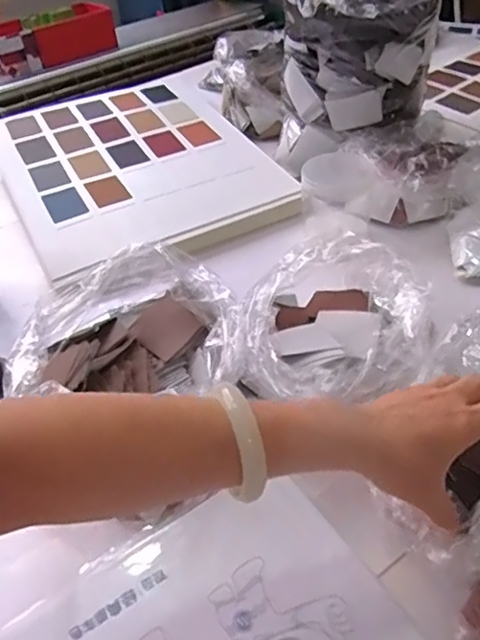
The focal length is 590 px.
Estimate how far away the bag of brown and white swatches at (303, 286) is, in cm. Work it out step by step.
Endpoints: (242, 316), (431, 317)
Real size ~ 17.9 cm
Apparent size = sqrt((431 - 242)**2 + (317 - 316)**2) = 189 px
Distance from the camera = focal length * real size / apparent size = 590 * 17.9 / 189 = 55.9 cm
